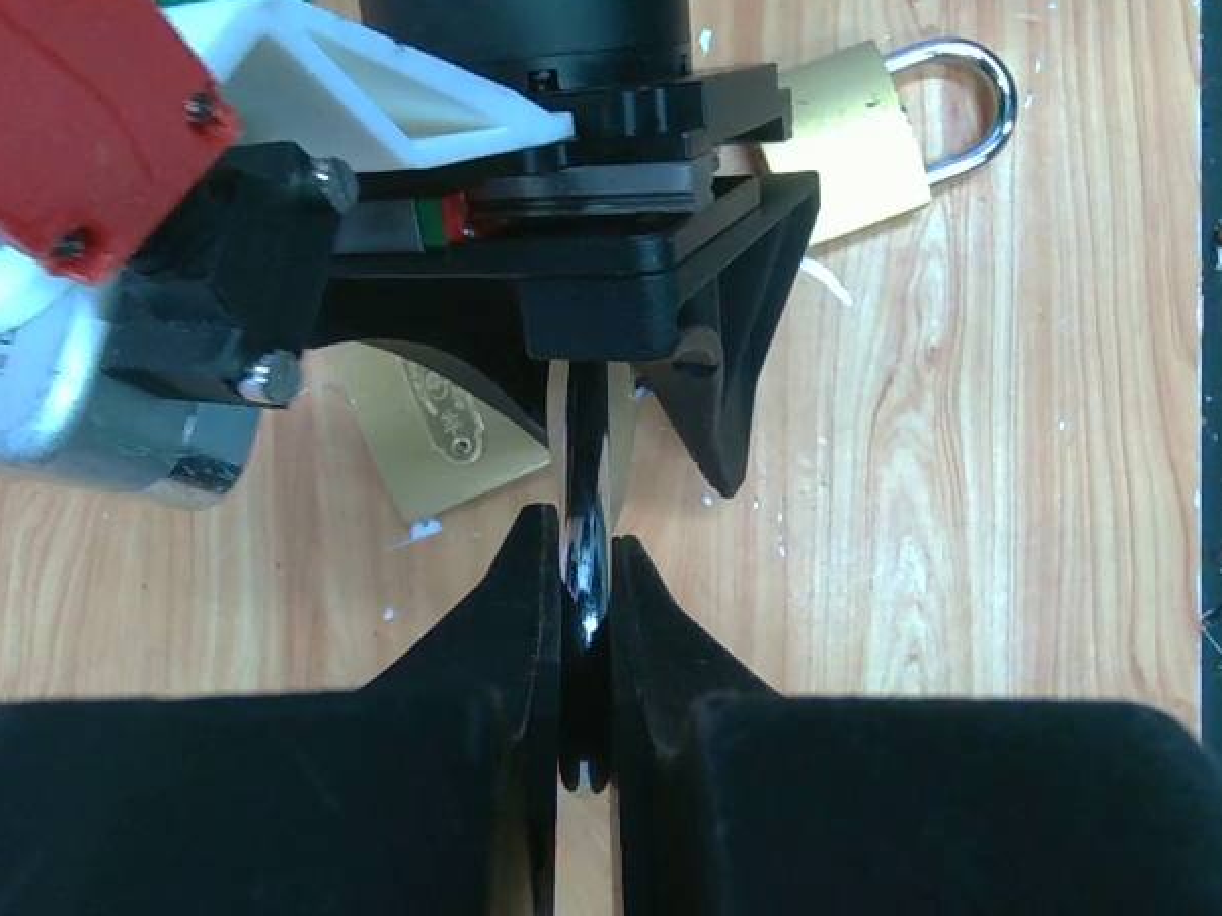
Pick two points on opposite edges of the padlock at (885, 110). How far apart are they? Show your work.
Real size ~ 4.6 cm
Endpoints: (861, 45), (921, 205)
Size in the image = sqrt((921 - 861)**2 + (205 - 45)**2) = 171 px
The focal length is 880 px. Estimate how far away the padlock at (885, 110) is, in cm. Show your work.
Depth = focal length * real size / size in the image = 880 * 4.6 / 171 = 23.7 cm
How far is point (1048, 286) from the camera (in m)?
0.246
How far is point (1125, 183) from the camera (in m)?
0.243
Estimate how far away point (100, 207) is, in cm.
7.5
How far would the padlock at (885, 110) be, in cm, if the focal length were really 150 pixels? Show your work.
Depth = focal length * real size / size in the image = 150 * 4.6 / 171 = 4.0 cm
